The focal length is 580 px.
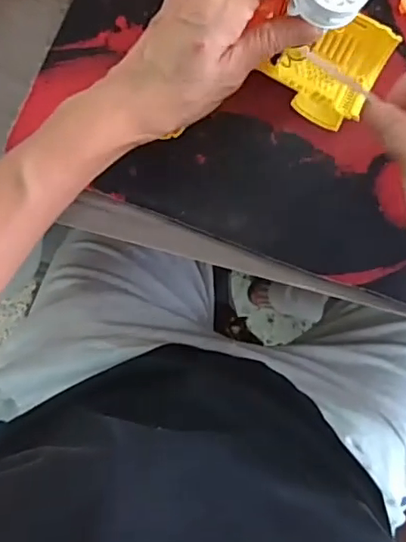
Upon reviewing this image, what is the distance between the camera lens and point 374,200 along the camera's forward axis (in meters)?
0.369

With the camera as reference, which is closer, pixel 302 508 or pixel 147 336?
pixel 302 508

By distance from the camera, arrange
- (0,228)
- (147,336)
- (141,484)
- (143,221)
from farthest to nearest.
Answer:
(147,336), (143,221), (0,228), (141,484)

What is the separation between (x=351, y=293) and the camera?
14.56 inches

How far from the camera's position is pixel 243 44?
306 mm

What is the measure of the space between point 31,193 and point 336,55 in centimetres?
20.8

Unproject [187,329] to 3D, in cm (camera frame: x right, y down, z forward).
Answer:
(-1.2, 5.0, 51.8)

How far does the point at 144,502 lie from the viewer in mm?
257

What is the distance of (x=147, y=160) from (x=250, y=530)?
0.715ft

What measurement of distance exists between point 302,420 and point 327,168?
18.7 cm

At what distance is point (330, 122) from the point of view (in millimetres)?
348

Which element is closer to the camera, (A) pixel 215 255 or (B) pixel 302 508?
(B) pixel 302 508

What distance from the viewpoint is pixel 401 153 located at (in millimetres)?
280

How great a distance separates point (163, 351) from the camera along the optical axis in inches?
18.81

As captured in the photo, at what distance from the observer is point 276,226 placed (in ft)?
1.225

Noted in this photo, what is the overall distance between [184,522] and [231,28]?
232mm

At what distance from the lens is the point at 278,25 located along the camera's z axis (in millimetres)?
304

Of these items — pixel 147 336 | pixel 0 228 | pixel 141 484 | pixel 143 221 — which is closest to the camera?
pixel 141 484

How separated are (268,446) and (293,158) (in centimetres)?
17.8

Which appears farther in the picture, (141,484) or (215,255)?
(215,255)

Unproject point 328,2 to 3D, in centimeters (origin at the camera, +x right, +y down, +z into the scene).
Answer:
(6.1, -13.0, 27.1)

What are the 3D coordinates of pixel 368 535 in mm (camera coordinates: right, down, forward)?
(80, 126, 286)

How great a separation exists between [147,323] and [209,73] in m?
0.262
